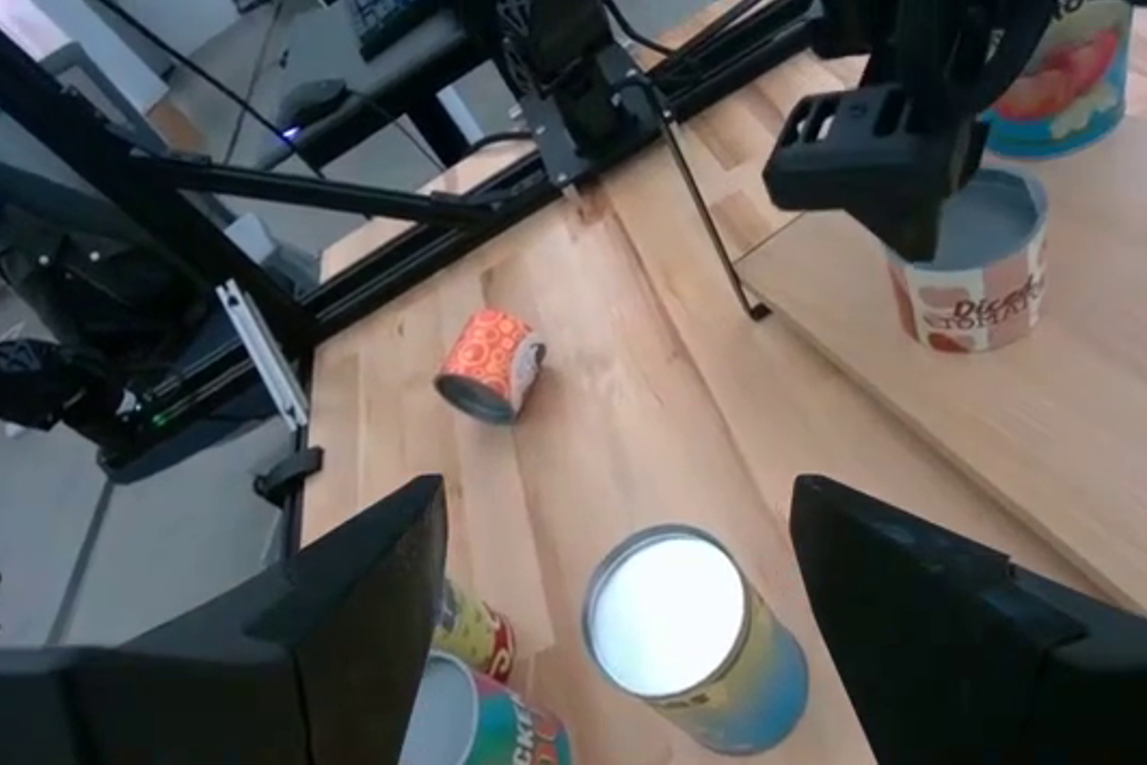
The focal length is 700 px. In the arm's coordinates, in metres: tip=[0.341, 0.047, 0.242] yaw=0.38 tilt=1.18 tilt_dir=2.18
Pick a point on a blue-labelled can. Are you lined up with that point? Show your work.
Blue-labelled can: pixel (1059, 106)
Spot straight below the gripper: below the picture
Error right in the picture ≈ 0.178 m
Error up in the picture ≈ 0.281 m
Picture right, in the arm's axes = (cos(yaw), sin(yaw)) = (cos(0.38), sin(0.38)) = (0.929, 0.371)
Picture up, in the arm's axes = (-sin(yaw), cos(yaw)) = (-0.371, 0.929)
Move = error right · picture right + error up · picture up = 0.178 · (0.929, 0.371) + 0.281 · (-0.371, 0.929) = (0.061, 0.327) m
New position = tip + move = (0.341, 0.047) + (0.061, 0.327) = (0.402, 0.374) m
Distance to move = √(0.061² + 0.327²) = 0.333 m
Lined up (within 0.02 m)? 0.333 ≥ 0.02, so no
